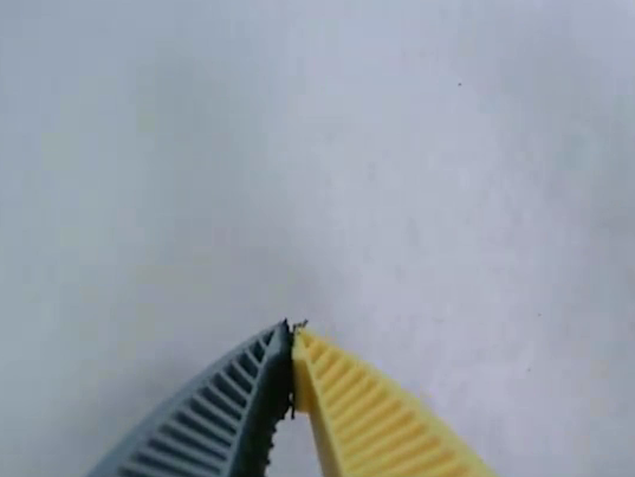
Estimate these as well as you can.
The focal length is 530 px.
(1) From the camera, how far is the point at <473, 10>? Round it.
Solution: 0.20 m
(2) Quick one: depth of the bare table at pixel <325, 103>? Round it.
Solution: 0.20 m
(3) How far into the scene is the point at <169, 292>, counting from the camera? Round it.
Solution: 0.19 m
